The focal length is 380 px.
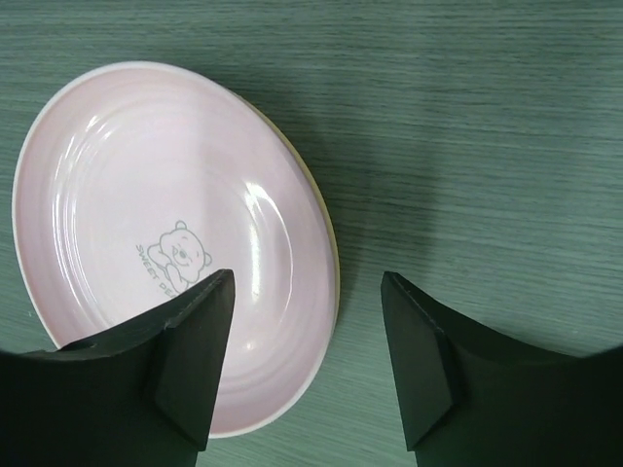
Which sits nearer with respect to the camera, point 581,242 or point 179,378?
point 179,378

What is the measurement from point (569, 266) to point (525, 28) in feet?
0.343

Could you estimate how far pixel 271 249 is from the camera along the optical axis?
7.74 inches

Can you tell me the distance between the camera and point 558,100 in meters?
0.159

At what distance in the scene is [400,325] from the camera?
0.397 feet

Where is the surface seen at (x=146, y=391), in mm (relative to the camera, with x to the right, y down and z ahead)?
(-32, 31, 73)

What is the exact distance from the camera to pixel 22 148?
20.2cm

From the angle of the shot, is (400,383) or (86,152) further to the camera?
(86,152)

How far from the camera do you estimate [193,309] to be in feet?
0.330

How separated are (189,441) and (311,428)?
0.488ft

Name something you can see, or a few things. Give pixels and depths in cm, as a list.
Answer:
- stacked orange-yellow plate (335, 276): 17.1 cm

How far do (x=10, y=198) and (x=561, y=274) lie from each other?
34.4 cm

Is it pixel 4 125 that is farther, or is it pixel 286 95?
pixel 4 125

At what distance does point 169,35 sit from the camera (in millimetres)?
206

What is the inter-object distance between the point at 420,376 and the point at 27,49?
11.48 inches

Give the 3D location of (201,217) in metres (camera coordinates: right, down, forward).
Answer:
(-0.060, -0.008, 0.205)

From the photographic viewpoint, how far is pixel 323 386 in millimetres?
221

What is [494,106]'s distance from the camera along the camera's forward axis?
16.7 centimetres
